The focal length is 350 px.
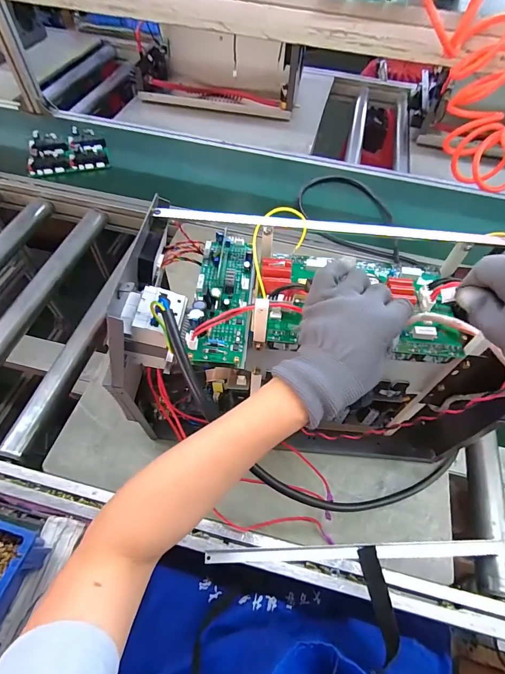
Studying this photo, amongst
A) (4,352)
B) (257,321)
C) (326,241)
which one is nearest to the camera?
(257,321)

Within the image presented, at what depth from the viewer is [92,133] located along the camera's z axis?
1.018 m

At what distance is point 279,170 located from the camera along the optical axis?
1.000 m

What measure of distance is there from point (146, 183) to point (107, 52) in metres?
0.950

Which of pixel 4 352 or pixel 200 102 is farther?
pixel 200 102

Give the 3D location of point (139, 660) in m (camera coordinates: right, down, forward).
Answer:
(-0.142, 0.409, 0.418)

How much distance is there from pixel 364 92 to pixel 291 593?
5.135 feet

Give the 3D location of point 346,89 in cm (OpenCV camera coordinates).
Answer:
(38.0, -98.3, 143.6)

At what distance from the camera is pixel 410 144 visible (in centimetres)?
112.5

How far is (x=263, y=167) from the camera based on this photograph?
1018mm

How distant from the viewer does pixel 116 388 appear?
400 millimetres

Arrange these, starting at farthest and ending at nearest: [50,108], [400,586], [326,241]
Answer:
1. [50,108]
2. [326,241]
3. [400,586]

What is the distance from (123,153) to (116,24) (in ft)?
3.225

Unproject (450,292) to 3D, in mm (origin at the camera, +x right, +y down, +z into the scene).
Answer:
(182, -39, 318)

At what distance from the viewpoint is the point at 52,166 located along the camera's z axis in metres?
0.926

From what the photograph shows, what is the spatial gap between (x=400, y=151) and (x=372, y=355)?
43.39 inches

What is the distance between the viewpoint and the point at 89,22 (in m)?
1.466

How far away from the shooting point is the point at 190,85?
1245 millimetres

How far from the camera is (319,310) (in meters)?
0.301

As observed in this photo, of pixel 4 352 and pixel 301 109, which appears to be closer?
pixel 4 352

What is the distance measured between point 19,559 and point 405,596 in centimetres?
47.2

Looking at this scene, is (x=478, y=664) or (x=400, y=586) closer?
(x=400, y=586)

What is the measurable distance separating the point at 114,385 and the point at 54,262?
51.4cm
